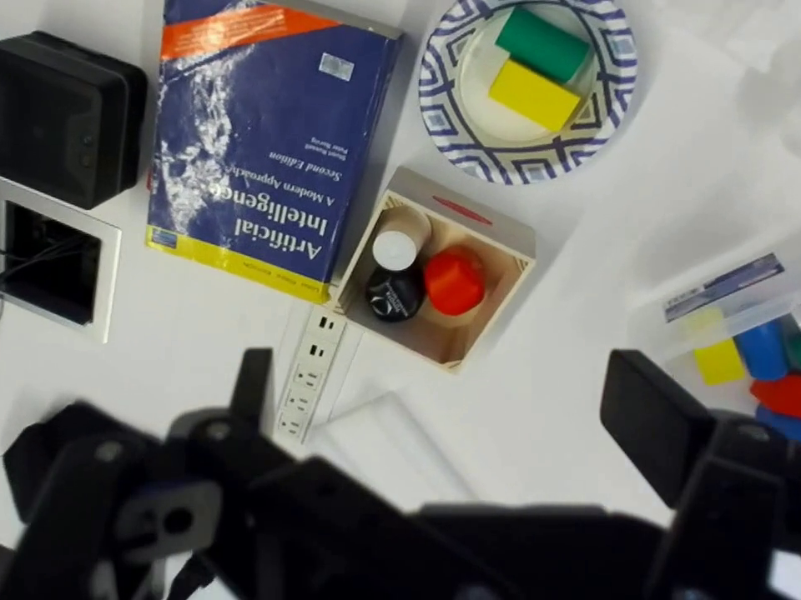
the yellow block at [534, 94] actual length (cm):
6.2
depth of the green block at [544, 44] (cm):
44.1
